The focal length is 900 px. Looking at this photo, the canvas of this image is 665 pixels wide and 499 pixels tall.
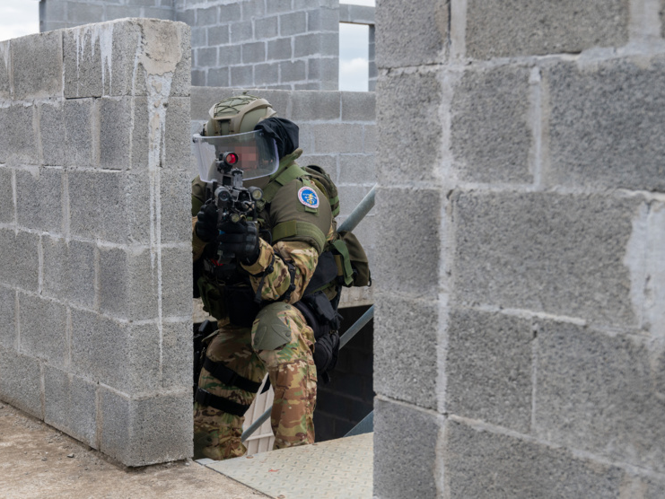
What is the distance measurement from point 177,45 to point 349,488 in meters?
1.90

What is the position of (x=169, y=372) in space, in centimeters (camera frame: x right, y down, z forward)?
(-69, 52, 379)

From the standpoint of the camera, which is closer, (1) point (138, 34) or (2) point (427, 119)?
(2) point (427, 119)

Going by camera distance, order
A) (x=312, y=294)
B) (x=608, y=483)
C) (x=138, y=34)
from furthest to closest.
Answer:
(x=312, y=294)
(x=138, y=34)
(x=608, y=483)

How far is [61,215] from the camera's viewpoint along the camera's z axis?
4158mm

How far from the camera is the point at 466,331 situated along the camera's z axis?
2.17 meters

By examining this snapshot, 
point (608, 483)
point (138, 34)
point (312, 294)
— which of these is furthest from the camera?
point (312, 294)

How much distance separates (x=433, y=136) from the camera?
221 cm

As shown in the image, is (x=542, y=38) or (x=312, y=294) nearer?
(x=542, y=38)

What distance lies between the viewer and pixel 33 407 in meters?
4.53

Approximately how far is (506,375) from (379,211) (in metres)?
0.57

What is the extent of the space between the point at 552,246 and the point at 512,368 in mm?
304

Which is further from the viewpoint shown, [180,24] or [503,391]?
[180,24]

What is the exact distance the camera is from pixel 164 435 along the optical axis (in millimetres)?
3783

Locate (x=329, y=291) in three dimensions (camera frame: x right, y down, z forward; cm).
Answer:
(-1, 22, 463)

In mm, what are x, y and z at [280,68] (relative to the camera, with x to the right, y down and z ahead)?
(-562, -1954, 9690)

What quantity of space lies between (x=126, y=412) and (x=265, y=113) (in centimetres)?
160

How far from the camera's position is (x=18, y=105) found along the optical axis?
4.50 meters

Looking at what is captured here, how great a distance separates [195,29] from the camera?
1098 cm

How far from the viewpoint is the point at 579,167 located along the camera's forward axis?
1.91 m

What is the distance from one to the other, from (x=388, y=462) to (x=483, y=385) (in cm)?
41

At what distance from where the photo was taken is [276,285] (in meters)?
3.99

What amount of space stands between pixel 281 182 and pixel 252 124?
0.33 metres
